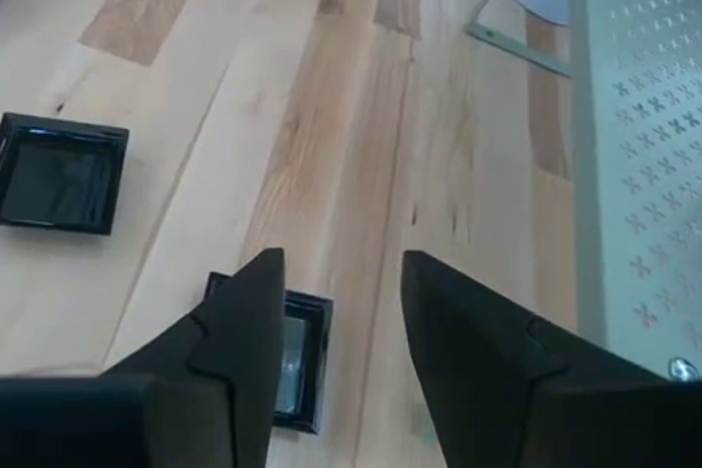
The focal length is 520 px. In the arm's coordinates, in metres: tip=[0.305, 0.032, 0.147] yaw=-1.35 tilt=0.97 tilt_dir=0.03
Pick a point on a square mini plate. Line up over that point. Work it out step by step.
Square mini plate: pixel (53, 172)
Where the gripper would land: (224, 408)
Offset right in the picture: about -0.097 m
Offset up in the picture: about 0.103 m
Picture right, in the arm's axes = (cos(yaw), sin(yaw)) = (cos(-1.35), sin(-1.35)) = (0.219, -0.976)
Picture up, in the arm's axes = (-sin(yaw), cos(yaw)) = (0.976, 0.219)
Move = offset right * picture right + offset up * picture up = -0.097 * (0.219, -0.976) + 0.103 * (0.976, 0.219) = (0.079, 0.117) m
New position = tip + move = (0.305, 0.032) + (0.079, 0.117) = (0.384, 0.149) m
Length of the move = sqrt(0.079^2 + 0.117^2) = 0.141 m
Lined up before the move (within 0.02 m)? 0.141 >= 0.02, so no
